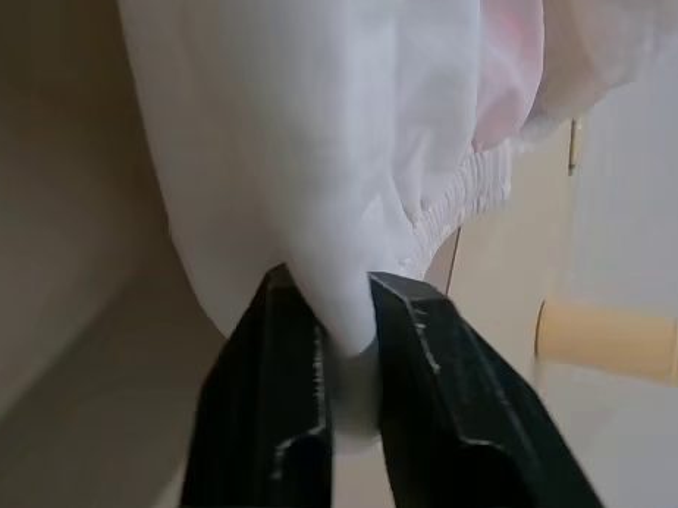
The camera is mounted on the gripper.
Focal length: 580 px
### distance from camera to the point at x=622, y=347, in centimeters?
50.1 cm.

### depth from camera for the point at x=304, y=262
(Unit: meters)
0.071 m.

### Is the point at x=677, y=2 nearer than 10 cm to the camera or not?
No.

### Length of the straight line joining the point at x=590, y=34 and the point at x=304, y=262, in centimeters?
17.6 cm.

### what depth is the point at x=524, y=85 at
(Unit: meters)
0.192 m.

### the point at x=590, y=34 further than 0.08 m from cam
Yes.

